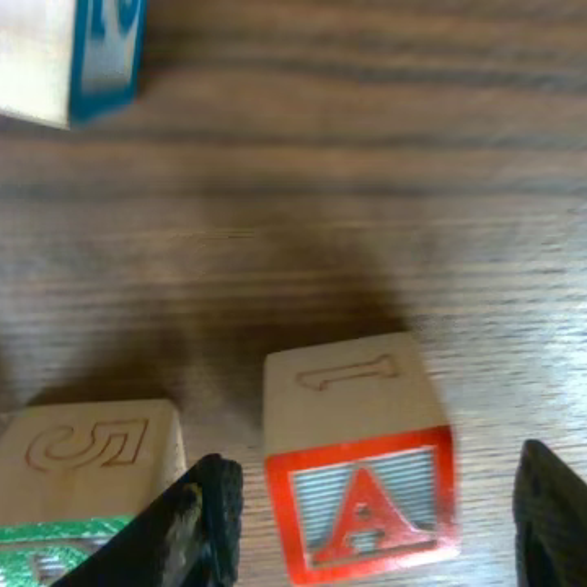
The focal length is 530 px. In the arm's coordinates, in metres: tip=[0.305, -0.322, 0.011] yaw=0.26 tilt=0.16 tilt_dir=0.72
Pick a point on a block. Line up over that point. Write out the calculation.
Block: pixel (361, 475)
Where the gripper would land: (353, 481)
Error right in the image ≈ -0.001 m
Error up in the image ≈ 0.009 m
Image right, in the arm's axes = (cos(yaw), sin(yaw)) = (cos(0.26), sin(0.26)) = (0.966, 0.257)
Image up, in the arm's axes = (-sin(yaw), cos(yaw)) = (-0.257, 0.966)
Move = error right * image right + error up * image up = -0.001 * (0.966, 0.257) + 0.009 * (-0.257, 0.966) = (-0.003, 0.008) m
Target = tip + move = (0.305, -0.322) + (-0.003, 0.008) = (0.302, -0.314) m
Distance to move = sqrt((-0.003)^2 + 0.008^2) = 0.009 m
Lined up before moving (within 0.02 m)? 0.009 < 0.02, so yes
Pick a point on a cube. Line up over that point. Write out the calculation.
Cube: pixel (85, 459)
Where the gripper would land: (353, 481)
Error right in the image ≈ -0.046 m
Error up in the image ≈ 0.007 m
Image right, in the arm's axes = (cos(yaw), sin(yaw)) = (cos(0.26), sin(0.26)) = (0.966, 0.257)
Image up, in the arm's axes = (-sin(yaw), cos(yaw)) = (-0.257, 0.966)
Move = error right * image right + error up * image up = -0.046 * (0.966, 0.257) + 0.007 * (-0.257, 0.966) = (-0.046, -0.005) m
Target = tip + move = (0.305, -0.322) + (-0.046, -0.005) = (0.259, -0.327) m
Distance to move = sqrt((-0.046)^2 + (-0.005)^2) = 0.046 m
Lined up before moving (within 0.02 m)? 0.046 >= 0.02, so no
